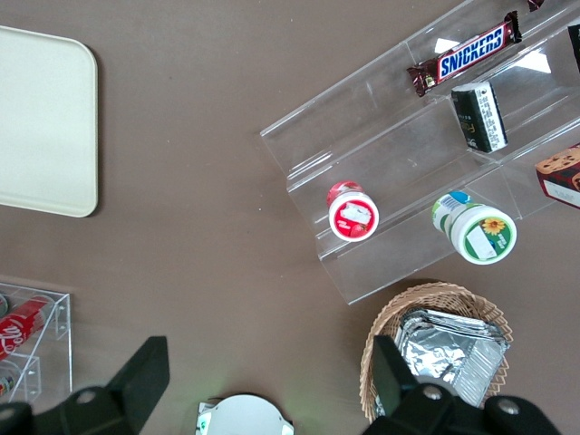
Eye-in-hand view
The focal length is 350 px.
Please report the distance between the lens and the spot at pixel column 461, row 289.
Approximately 54.6 cm.

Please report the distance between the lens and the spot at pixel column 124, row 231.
Approximately 57.5 cm.

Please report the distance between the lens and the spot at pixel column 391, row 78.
Approximately 49.1 cm.

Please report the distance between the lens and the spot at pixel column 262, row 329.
Approximately 62.6 cm.

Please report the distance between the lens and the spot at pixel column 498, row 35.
Approximately 42.9 cm.

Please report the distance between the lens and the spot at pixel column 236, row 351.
Approximately 64.2 cm.

